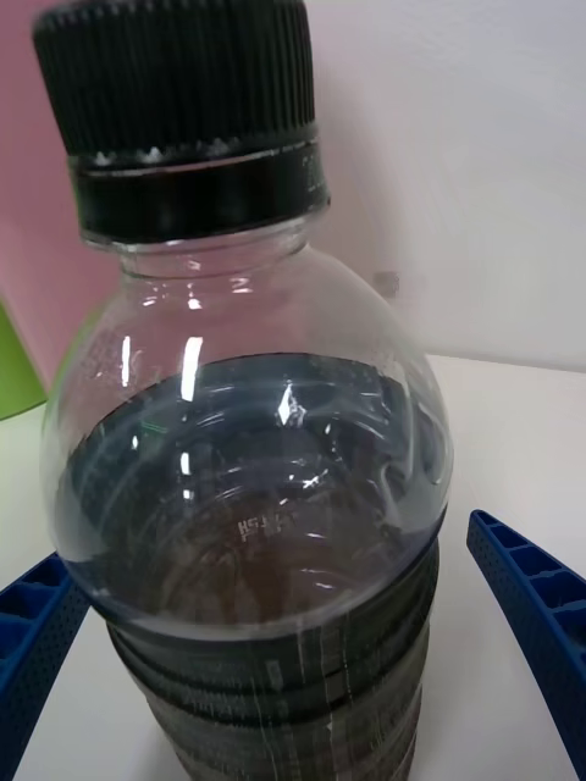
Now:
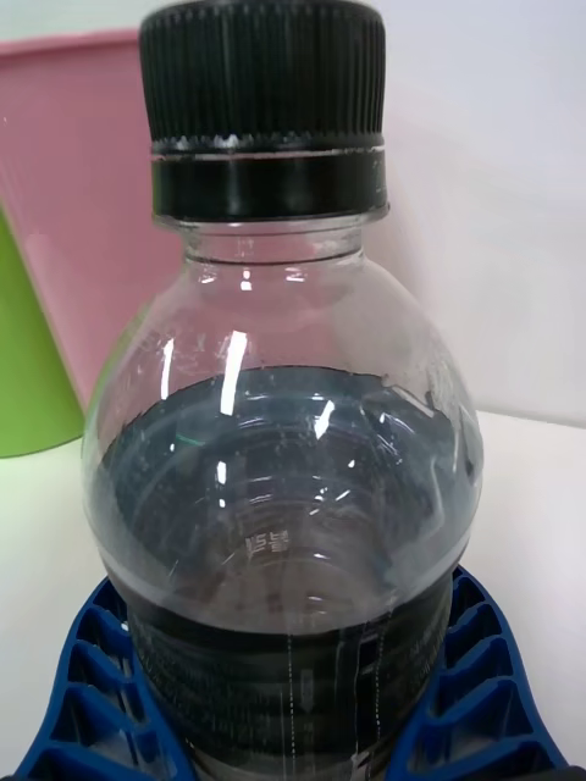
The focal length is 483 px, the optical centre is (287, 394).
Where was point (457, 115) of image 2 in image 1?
[437, 19]
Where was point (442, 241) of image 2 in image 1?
[422, 169]
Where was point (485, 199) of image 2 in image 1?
[468, 118]
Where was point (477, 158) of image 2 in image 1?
[460, 69]
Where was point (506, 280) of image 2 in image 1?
[491, 210]
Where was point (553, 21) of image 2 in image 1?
out of view
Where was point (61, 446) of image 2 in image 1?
[19, 413]
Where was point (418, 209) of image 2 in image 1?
[395, 134]
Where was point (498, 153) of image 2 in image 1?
[483, 62]
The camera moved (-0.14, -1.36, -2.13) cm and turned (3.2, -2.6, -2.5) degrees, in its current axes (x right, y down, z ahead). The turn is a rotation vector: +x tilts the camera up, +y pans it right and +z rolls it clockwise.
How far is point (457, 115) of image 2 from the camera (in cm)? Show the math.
In image 1: (437, 19)
Lens distortion: too large to triangulate
Estimated depth ≈ 25.3 cm
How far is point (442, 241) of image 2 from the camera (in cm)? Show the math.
In image 1: (422, 169)
Lens distortion: small
Corrected for the turn = (422, 169) rotated by (-3.2, 2.6, 2.5) degrees = (451, 205)
Parallax in y = 205 - 241 = -36 px
Pixels from centre = 205 - 394 = -189 px
Depth = (focal length × move down - pixels from centre × move ahead) / parallax = (483 × (-1.36) - (-189) × (-2.13)) / (-36) = (-656.88 - 402.57) / (-36) = -1059.45 / (-36) = 29.4 cm
